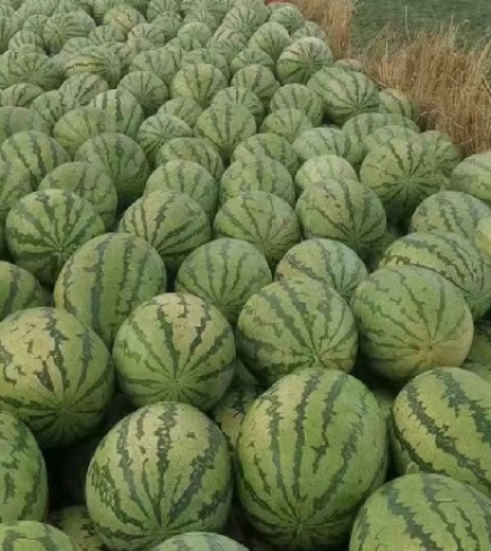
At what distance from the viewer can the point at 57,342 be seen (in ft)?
6.21

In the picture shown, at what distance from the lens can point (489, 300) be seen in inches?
94.1

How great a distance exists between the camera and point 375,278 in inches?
88.7

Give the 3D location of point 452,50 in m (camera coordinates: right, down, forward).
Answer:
(1.47, -1.60, 5.29)

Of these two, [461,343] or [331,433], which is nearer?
[331,433]

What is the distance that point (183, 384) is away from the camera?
76.6 inches

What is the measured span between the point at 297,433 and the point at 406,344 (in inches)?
19.7

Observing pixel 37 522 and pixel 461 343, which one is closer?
pixel 37 522

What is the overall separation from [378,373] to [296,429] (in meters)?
0.53

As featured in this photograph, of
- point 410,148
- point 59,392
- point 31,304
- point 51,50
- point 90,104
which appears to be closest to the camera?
point 59,392

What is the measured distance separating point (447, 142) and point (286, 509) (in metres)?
2.33

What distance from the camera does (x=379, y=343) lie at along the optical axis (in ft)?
6.98

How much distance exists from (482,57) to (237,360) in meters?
3.52

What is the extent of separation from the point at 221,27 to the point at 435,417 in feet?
13.3

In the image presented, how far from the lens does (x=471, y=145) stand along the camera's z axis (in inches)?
157

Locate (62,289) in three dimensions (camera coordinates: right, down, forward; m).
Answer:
(-0.55, 0.04, 2.23)

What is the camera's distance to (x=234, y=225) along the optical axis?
2.73 m

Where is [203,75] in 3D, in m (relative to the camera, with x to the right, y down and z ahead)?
(-0.24, -1.15, 4.21)

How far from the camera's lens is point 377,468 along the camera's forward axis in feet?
5.78

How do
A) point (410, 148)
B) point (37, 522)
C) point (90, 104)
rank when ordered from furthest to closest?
point (90, 104) → point (410, 148) → point (37, 522)

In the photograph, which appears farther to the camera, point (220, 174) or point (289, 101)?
point (289, 101)

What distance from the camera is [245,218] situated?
2.73m

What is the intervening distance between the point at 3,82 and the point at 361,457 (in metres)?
3.58
